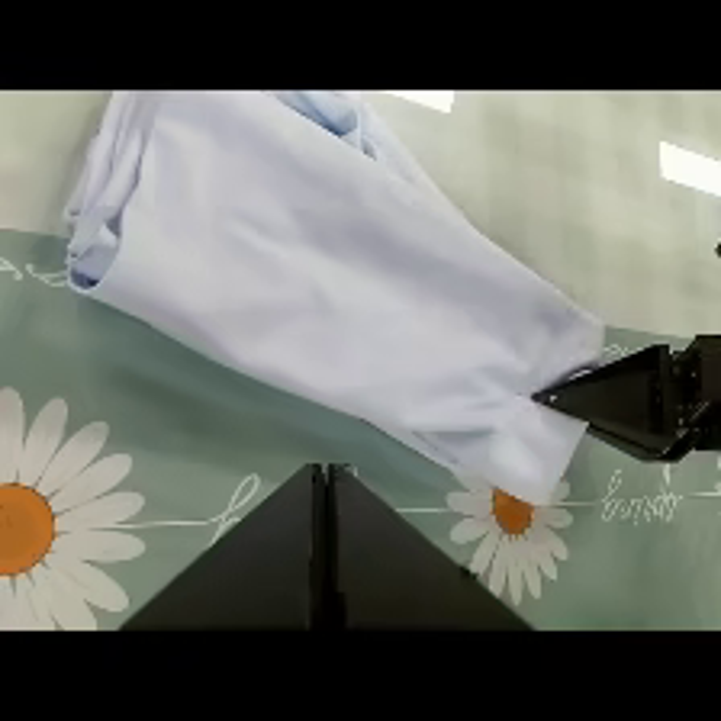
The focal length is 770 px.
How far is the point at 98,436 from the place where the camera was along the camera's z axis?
35.4 cm

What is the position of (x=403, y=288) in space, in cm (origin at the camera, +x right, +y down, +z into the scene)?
(3.5, -4.4, 40.0)

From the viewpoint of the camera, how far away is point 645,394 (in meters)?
0.406

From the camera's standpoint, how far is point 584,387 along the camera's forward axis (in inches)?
16.61

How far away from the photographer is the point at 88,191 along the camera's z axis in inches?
14.21

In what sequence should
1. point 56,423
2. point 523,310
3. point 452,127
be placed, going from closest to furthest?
point 56,423, point 523,310, point 452,127

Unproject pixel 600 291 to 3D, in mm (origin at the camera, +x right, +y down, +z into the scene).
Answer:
(206, -64, 603)

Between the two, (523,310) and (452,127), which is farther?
(452,127)

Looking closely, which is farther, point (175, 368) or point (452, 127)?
point (452, 127)

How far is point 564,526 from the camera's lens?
53.8cm

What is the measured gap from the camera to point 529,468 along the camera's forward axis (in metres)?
0.430

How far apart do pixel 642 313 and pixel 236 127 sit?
1.337 feet

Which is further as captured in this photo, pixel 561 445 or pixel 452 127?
pixel 452 127

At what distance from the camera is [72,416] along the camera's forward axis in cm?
34.8

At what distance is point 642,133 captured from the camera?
67.3 centimetres

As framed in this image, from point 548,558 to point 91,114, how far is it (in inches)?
15.44

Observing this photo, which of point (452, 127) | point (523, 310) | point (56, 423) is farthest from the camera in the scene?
point (452, 127)

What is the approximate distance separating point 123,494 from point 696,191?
1.976 ft

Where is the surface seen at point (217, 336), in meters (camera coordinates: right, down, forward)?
(-0.054, -0.017, 0.351)

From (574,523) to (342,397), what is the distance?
25.1 centimetres

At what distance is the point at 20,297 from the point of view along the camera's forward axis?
344 mm

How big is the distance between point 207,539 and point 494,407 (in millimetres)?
167

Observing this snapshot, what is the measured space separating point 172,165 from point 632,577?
443mm
